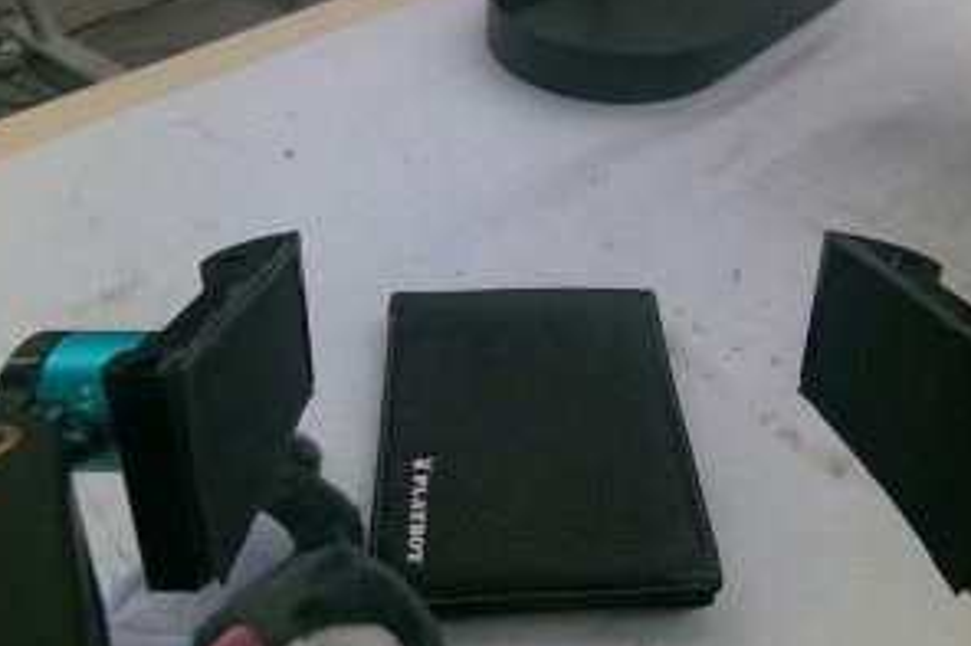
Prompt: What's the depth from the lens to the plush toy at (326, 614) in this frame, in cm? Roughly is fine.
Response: 14

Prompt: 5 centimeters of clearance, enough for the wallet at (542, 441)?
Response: no

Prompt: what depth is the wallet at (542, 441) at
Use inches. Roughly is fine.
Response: 9

